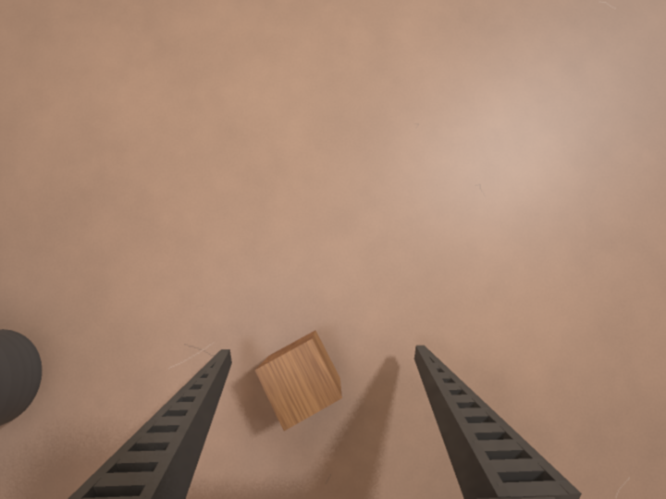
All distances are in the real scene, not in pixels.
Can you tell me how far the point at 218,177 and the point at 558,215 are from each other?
0.566ft

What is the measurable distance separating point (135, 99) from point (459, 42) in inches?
6.97

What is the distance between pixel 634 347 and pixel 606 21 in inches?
6.89

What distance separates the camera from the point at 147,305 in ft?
0.451

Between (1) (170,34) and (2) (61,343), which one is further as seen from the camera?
(1) (170,34)

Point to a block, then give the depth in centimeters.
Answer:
[300, 380], 11.0 centimeters

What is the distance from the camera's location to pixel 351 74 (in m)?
0.154

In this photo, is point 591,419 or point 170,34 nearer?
point 591,419

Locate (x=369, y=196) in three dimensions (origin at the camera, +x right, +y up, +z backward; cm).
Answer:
(1.8, 2.7, -14.5)

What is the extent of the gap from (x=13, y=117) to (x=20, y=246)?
0.228 feet

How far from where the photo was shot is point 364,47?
0.157 metres

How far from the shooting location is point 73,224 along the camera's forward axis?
0.143m

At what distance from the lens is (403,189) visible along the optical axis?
14.6 cm

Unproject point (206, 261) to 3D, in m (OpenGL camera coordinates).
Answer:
(-0.062, -0.006, -0.140)

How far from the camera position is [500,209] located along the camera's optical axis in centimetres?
14.4

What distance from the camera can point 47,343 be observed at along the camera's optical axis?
5.32 inches

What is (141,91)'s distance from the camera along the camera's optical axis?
0.153 metres
